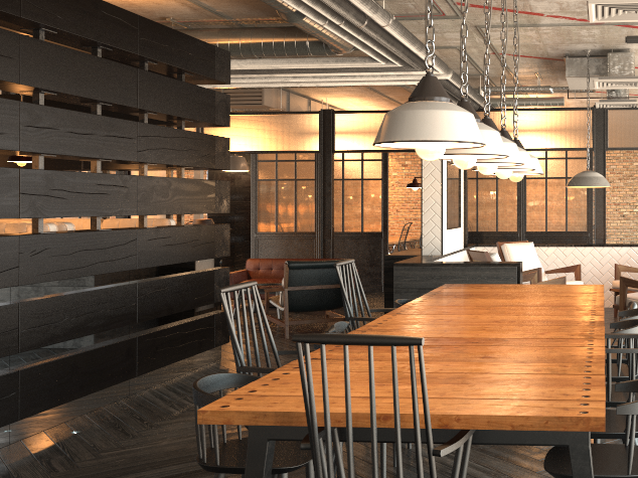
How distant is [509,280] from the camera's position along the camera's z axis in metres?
7.50

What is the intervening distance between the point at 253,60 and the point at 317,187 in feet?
17.2

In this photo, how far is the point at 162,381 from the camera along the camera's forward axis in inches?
277

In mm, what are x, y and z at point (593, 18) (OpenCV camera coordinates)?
(1934, -1590, 5713)

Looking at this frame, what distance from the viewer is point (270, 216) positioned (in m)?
13.9

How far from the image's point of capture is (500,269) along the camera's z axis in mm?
7530

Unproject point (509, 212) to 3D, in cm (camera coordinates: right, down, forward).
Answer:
(289, -39, 1264)

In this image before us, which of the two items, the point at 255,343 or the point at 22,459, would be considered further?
the point at 22,459

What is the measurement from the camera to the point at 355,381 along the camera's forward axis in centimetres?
282

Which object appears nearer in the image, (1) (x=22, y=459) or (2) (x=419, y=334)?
(2) (x=419, y=334)

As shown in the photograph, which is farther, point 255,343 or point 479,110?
point 479,110

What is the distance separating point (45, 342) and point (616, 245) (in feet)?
23.7

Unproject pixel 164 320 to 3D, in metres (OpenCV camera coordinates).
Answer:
(-1.13, 0.62, 7.04)

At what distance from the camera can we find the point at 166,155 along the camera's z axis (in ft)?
22.6

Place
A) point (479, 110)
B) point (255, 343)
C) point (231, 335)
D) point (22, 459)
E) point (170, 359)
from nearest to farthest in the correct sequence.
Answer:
1. point (231, 335)
2. point (255, 343)
3. point (22, 459)
4. point (170, 359)
5. point (479, 110)

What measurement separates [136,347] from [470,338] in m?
3.55

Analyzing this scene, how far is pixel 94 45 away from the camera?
619cm

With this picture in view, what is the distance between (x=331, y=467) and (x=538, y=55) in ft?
26.1

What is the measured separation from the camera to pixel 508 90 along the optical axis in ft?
35.5

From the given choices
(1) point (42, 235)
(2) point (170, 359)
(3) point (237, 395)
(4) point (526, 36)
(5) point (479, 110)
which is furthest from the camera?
(5) point (479, 110)

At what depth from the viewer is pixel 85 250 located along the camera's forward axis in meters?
5.98

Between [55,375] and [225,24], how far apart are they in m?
3.99

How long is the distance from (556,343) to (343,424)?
51.0 inches
